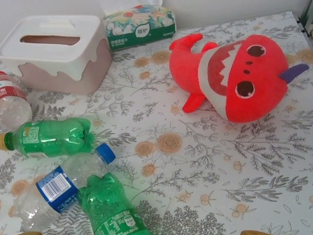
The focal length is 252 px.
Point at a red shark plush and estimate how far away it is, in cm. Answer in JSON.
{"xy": [231, 70], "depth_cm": 33.6}
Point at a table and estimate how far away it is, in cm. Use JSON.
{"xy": [267, 191], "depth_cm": 33.2}
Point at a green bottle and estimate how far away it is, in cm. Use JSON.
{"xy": [117, 232], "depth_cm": 28.2}
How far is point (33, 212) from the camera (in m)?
0.331
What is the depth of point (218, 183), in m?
0.351
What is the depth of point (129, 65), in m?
0.506
